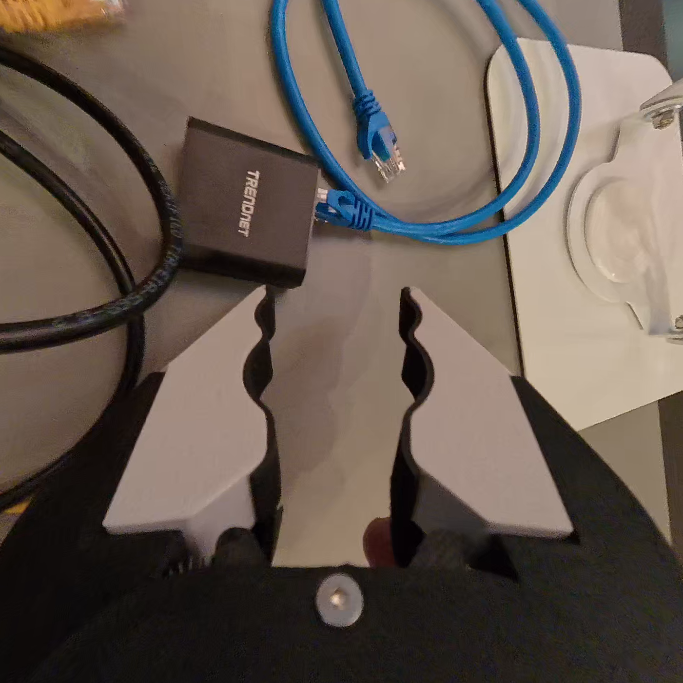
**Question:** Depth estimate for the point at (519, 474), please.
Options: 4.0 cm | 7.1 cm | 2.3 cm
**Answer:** 7.1 cm

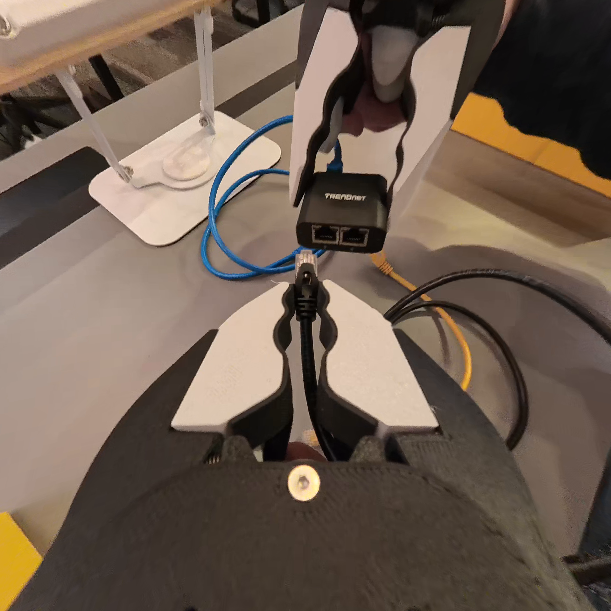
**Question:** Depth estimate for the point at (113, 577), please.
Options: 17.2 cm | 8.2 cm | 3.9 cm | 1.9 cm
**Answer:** 3.9 cm

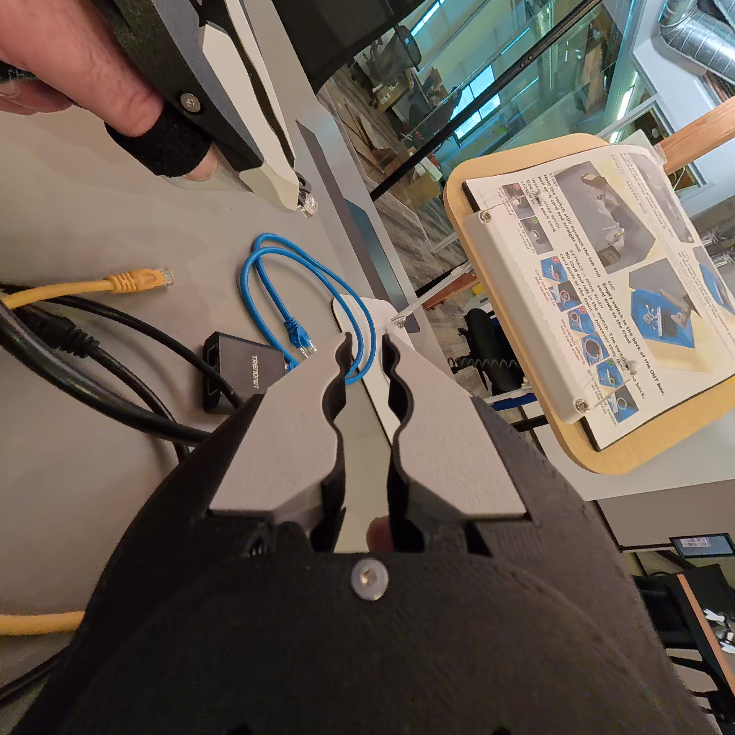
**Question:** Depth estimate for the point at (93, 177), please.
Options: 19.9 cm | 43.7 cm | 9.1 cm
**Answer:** 19.9 cm

